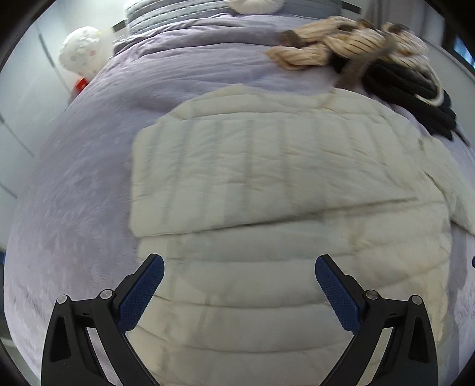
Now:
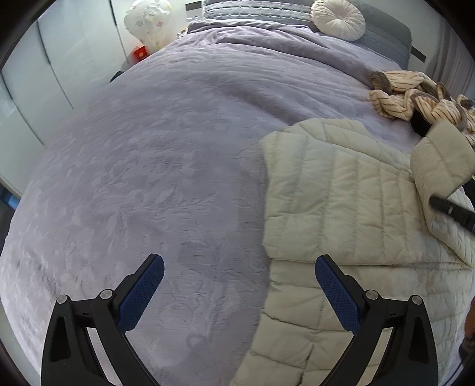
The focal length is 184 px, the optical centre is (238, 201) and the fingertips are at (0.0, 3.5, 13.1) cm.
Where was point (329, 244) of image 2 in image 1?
[177, 214]
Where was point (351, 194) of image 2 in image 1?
[205, 158]
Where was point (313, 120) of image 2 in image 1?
[185, 103]
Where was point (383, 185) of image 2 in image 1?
[254, 134]
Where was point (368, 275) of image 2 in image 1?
[228, 239]
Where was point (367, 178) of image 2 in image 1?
[229, 135]
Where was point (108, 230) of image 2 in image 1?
[56, 247]
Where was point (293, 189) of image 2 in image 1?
[147, 174]
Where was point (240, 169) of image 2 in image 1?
[125, 171]
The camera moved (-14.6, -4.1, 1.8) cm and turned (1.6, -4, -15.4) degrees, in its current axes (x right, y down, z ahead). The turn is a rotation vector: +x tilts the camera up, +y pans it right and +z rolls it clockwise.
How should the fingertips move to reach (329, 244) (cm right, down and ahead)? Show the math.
In image 1: (177, 214)
Lens distortion: too large to triangulate
Depth ~ 17.0 cm
Right of the camera ~ 9.5 cm
Down from the camera ~ 4.4 cm
From the fingertips = (right, down, depth) - fingertips = (9.5, 4.4, 17.0) - (0.0, 3.5, 13.1) = (9.5, 0.9, 3.9) cm
Between the fingers? no
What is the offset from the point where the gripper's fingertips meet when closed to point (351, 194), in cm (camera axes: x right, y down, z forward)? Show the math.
In image 1: (205, 158)
Lens distortion: too large to triangulate
Depth ~ 19.4 cm
Right of the camera ~ 13.9 cm
Down from the camera ~ -0.8 cm
From the fingertips = (right, down, depth) - fingertips = (13.9, -0.8, 19.4) - (0.0, 3.5, 13.1) = (13.9, -4.3, 6.3) cm
Between the fingers? no
